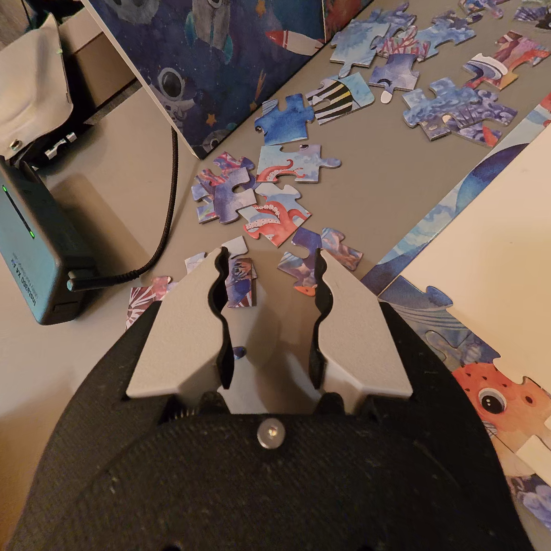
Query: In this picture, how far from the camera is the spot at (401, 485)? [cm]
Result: approx. 4.3 centimeters
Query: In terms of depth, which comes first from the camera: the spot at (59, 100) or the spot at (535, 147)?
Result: the spot at (535, 147)
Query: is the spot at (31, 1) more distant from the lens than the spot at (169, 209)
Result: yep
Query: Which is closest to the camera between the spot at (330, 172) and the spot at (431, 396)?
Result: the spot at (431, 396)
